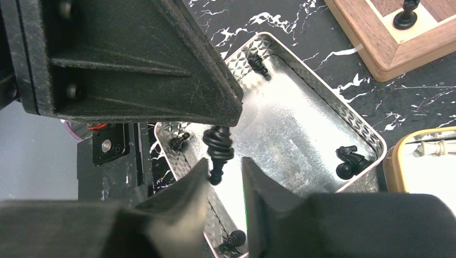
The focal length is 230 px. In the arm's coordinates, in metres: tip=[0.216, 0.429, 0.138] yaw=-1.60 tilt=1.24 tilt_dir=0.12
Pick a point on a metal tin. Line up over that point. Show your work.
Metal tin: at (298, 123)
Spot straight below the gripper: (225, 161)
Gap right in the picture: about 0.038 m
Gap up in the picture: about 0.058 m
Picture right, in the arm's axes = (cos(yaw), sin(yaw)) = (cos(-1.60), sin(-1.60)) = (-0.029, -1.000)
Picture up, in the arm's axes = (-sin(yaw), cos(yaw)) = (1.000, -0.029)
Move = gap right * picture right + gap up * picture up = 0.038 * (-0.029, -1.000) + 0.058 * (1.000, -0.029) = (0.057, -0.040) m
Target = tip + move = (0.216, 0.429) + (0.057, -0.040) = (0.273, 0.389) m
Distance to move = sqrt(0.057^2 + (-0.040)^2) = 0.070 m
Lined up before moving (within 0.02 m)? 0.070 >= 0.02, so no
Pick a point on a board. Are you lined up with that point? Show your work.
Board: at (394, 50)
Spot straight below the gripper: (225, 161)
Gap right in the picture: about 0.133 m
Gap up in the picture: about 0.106 m
Picture right, in the arm's axes = (cos(yaw), sin(yaw)) = (cos(-1.60), sin(-1.60)) = (-0.029, -1.000)
Picture up, in the arm's axes = (-sin(yaw), cos(yaw)) = (1.000, -0.029)
Move = gap right * picture right + gap up * picture up = 0.133 * (-0.029, -1.000) + 0.106 * (1.000, -0.029) = (0.102, -0.136) m
Target = tip + move = (0.216, 0.429) + (0.102, -0.136) = (0.318, 0.293) m
Distance to move = sqrt(0.102^2 + (-0.136)^2) = 0.170 m
Lined up (within 0.02 m)? 0.170 >= 0.02, so no
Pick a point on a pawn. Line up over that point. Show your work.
Pawn: at (406, 18)
Spot straight below the gripper: (225, 161)
Gap right in the picture: about 0.144 m
Gap up in the picture: about 0.130 m
Picture right, in the arm's axes = (cos(yaw), sin(yaw)) = (cos(-1.60), sin(-1.60)) = (-0.029, -1.000)
Picture up, in the arm's axes = (-sin(yaw), cos(yaw)) = (1.000, -0.029)
Move = gap right * picture right + gap up * picture up = 0.144 * (-0.029, -1.000) + 0.130 * (1.000, -0.029) = (0.126, -0.148) m
Target = tip + move = (0.216, 0.429) + (0.126, -0.148) = (0.342, 0.281) m
Distance to move = sqrt(0.126^2 + (-0.148)^2) = 0.194 m
Lined up before moving (within 0.02 m)? 0.194 >= 0.02, so no
